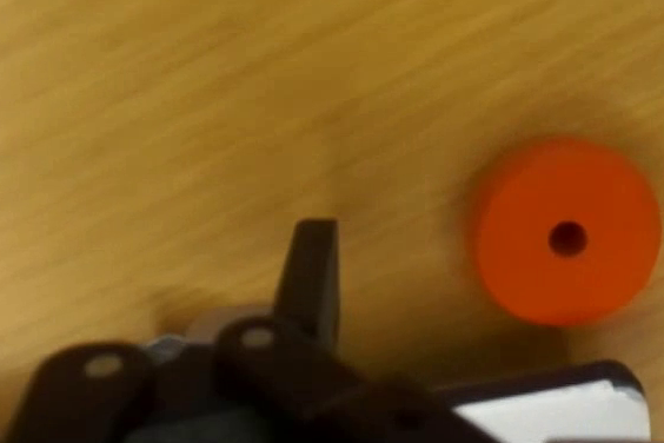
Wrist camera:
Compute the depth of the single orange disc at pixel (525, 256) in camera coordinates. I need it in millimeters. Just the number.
165
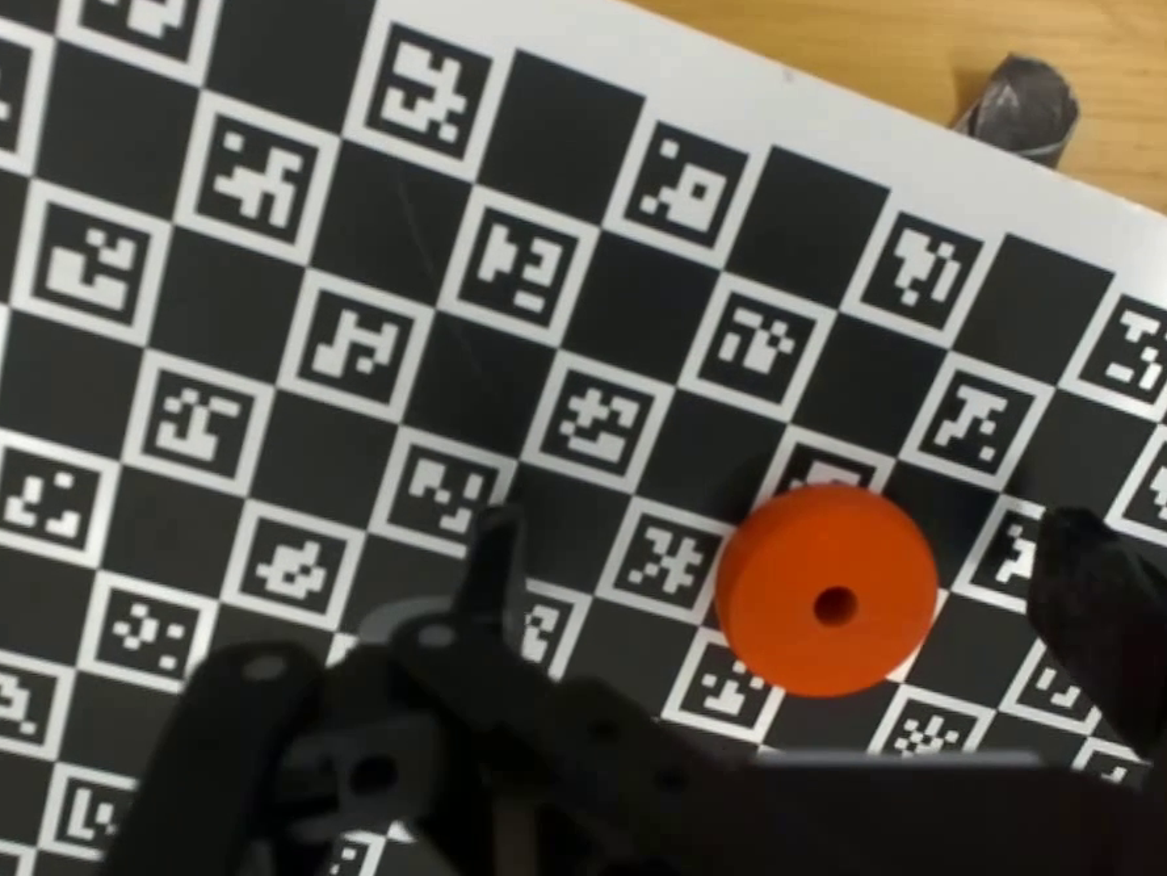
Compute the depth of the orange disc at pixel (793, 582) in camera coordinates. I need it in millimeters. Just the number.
156
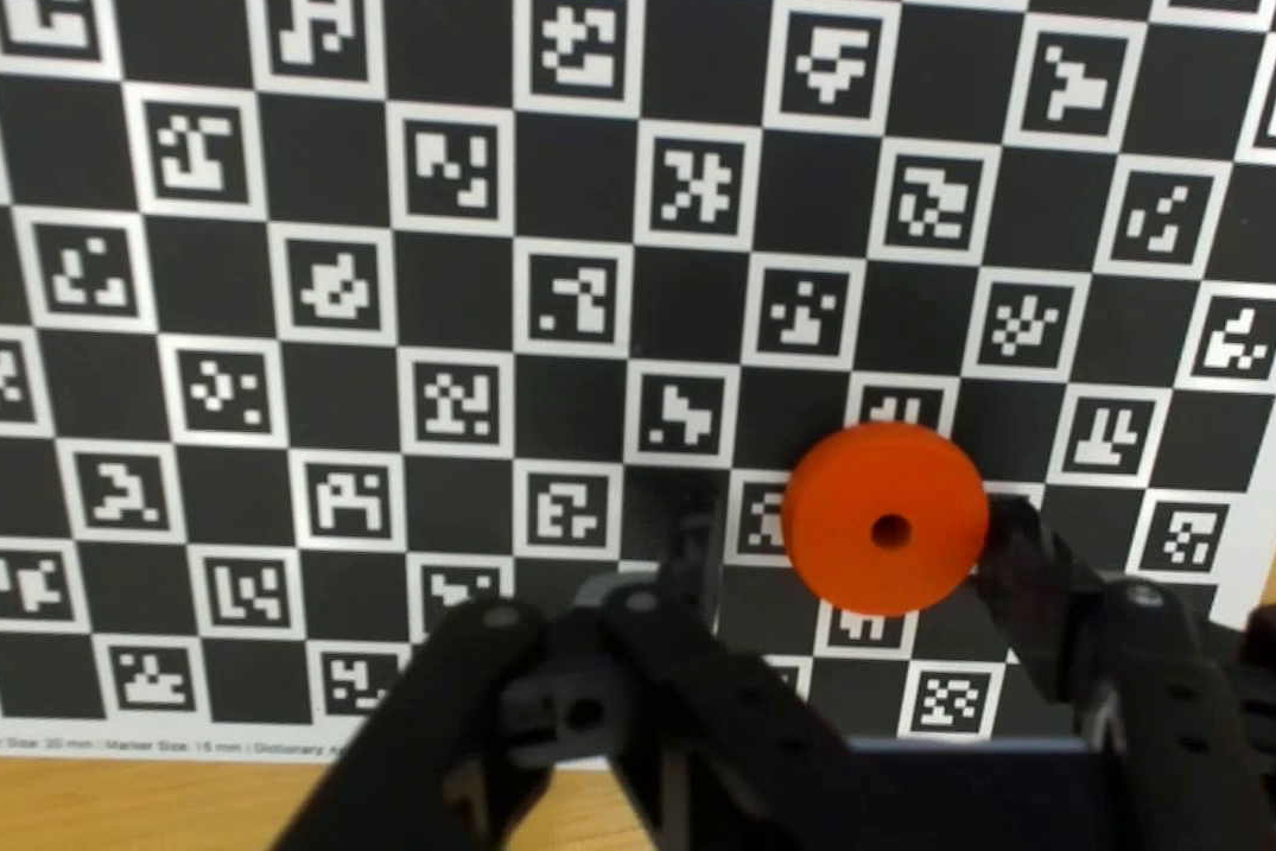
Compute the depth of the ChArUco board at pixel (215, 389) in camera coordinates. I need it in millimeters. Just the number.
152
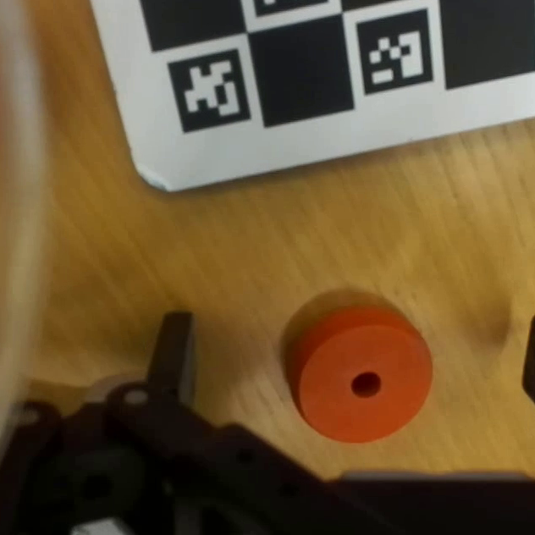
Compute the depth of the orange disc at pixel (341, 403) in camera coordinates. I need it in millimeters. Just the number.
162
